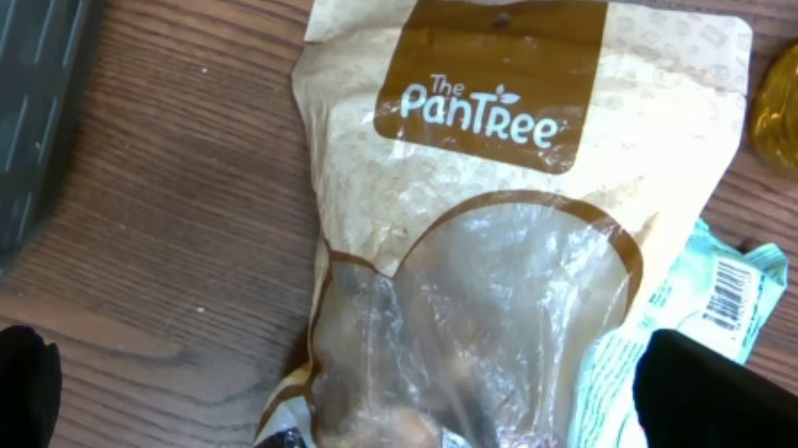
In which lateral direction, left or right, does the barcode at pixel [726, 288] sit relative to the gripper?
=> right
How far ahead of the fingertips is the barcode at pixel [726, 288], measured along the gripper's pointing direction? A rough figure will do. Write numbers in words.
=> four inches
